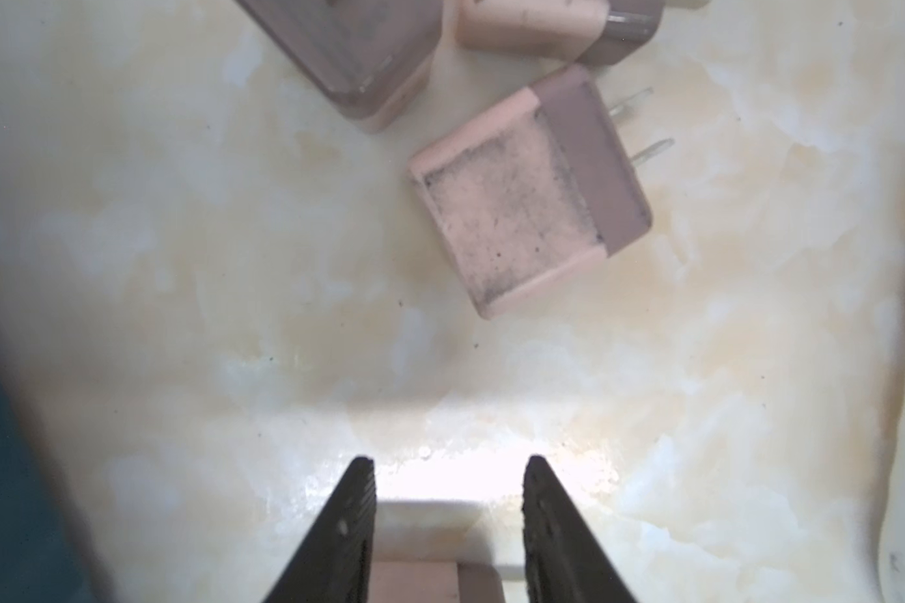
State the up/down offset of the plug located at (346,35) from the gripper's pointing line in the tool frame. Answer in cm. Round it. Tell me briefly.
8 cm up.
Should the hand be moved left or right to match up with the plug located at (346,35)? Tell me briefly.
Left.
